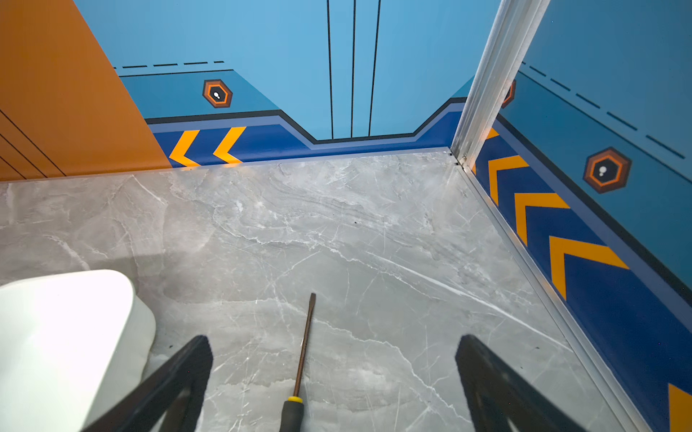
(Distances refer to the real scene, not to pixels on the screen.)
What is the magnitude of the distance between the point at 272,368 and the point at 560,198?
40.1cm

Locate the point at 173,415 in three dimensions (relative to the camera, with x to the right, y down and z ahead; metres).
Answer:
(-0.052, 0.061, 0.077)

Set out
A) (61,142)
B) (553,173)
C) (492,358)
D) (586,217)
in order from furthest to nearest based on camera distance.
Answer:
(61,142) → (553,173) → (586,217) → (492,358)

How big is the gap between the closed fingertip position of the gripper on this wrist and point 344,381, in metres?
0.174

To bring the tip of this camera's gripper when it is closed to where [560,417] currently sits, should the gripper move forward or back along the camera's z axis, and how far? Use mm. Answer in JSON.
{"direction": "back", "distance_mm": 34}

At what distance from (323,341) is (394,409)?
8.5cm

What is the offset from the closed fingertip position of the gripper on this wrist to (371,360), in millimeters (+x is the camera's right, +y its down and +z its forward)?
(33, 91, 150)

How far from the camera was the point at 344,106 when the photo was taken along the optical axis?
43.2 centimetres

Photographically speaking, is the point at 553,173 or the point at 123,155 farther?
the point at 123,155

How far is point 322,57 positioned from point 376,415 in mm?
431

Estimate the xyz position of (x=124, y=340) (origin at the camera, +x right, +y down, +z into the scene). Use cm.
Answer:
(-18.6, 10.6, 20.9)

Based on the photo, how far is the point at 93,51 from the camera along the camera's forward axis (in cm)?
34.4

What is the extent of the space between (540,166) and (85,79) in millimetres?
682

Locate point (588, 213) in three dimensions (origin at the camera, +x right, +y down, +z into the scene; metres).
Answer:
(0.297, 0.004, 0.288)

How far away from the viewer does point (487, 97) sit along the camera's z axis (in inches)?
16.21

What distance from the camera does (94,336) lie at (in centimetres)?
20.7

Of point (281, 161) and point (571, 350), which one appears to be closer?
point (571, 350)

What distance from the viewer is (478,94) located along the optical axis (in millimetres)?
421

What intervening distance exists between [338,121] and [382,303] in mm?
309

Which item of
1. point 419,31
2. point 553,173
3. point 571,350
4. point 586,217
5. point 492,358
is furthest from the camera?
point 419,31

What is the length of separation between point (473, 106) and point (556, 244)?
250 mm

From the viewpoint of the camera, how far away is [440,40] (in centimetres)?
37.8

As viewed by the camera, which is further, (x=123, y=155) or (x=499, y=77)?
(x=123, y=155)

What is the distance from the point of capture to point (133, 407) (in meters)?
0.060

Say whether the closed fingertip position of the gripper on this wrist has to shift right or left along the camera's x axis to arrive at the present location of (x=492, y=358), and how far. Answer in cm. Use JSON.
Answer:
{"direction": "right", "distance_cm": 5.1}

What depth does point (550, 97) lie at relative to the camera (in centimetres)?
32.1

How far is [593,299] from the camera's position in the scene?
29.1cm
